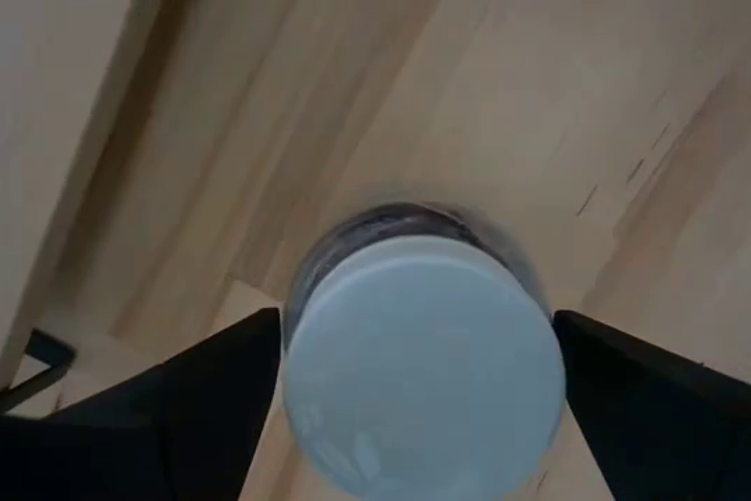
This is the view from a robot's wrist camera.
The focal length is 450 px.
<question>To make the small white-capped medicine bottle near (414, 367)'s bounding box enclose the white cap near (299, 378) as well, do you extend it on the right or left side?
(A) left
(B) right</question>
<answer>(A) left</answer>
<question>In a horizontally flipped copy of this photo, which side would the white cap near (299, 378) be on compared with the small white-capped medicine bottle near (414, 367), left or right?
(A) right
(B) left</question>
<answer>(A) right</answer>
